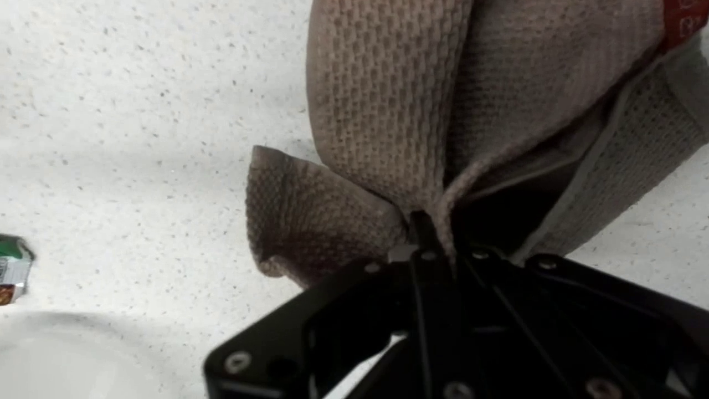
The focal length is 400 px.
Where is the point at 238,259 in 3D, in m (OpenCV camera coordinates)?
(-0.076, 0.041, 0.257)

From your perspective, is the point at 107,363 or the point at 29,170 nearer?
the point at 29,170

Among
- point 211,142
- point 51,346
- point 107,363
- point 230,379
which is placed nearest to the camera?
point 230,379

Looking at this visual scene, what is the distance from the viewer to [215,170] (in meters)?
0.229

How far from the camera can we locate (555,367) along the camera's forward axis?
0.248 ft

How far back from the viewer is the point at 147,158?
0.226 meters

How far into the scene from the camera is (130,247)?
0.835 feet

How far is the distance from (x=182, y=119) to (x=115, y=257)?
110 mm

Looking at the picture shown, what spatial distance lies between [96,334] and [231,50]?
23.1cm

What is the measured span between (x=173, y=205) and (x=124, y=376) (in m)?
0.134

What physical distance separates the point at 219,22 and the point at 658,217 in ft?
0.871

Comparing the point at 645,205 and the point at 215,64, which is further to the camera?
the point at 645,205

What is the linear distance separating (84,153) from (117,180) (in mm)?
21

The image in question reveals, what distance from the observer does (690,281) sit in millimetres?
259

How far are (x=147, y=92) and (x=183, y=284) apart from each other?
126mm

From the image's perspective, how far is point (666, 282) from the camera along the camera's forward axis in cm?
26.0

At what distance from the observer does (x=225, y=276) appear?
26.4 cm

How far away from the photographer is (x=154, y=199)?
0.781 feet

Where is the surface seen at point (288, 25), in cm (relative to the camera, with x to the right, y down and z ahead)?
(-3.3, -8.1, 19.3)

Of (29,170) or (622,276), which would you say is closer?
(29,170)

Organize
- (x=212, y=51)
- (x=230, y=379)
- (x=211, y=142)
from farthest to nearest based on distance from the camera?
(x=211, y=142) > (x=212, y=51) > (x=230, y=379)

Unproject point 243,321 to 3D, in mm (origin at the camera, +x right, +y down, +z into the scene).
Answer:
(-80, 88, 282)

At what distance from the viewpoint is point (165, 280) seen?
0.874 feet
